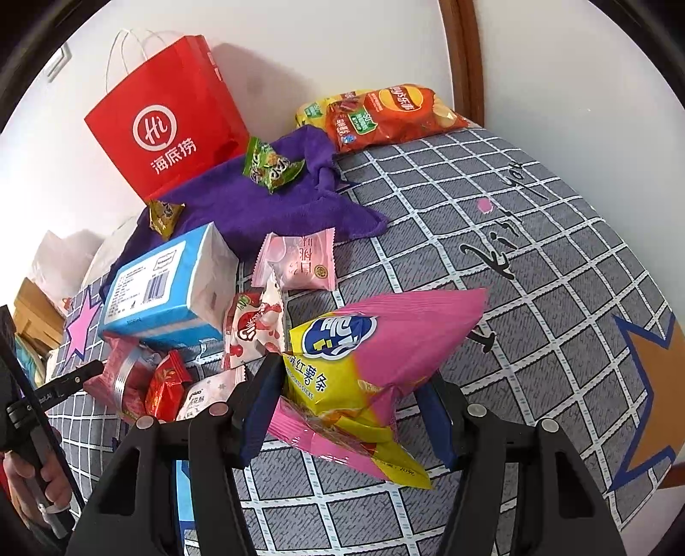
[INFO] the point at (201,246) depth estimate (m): 0.19
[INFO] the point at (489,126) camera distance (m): 0.45
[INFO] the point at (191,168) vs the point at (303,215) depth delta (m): 0.14
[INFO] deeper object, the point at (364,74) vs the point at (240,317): point at (364,74)
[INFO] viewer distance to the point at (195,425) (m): 0.06
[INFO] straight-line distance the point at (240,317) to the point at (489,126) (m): 0.62
